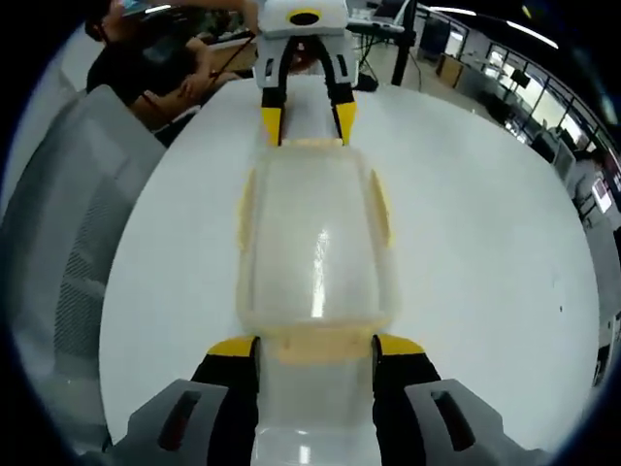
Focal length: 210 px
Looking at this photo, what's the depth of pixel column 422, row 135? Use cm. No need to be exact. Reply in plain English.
The camera sees pixel column 422, row 135 at a depth of 24 centimeters.
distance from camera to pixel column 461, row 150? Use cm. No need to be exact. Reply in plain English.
The estimated depth of pixel column 461, row 150 from the camera is 24 centimeters.
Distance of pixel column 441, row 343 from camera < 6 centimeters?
No
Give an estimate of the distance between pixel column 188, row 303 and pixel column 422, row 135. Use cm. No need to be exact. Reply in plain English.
From pixel column 188, row 303 to pixel column 422, row 135 it is 35 centimeters.
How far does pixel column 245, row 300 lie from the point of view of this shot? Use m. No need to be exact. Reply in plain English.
The camera is separated from pixel column 245, row 300 by 0.14 meters.
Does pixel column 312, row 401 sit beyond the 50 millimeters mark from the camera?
Yes
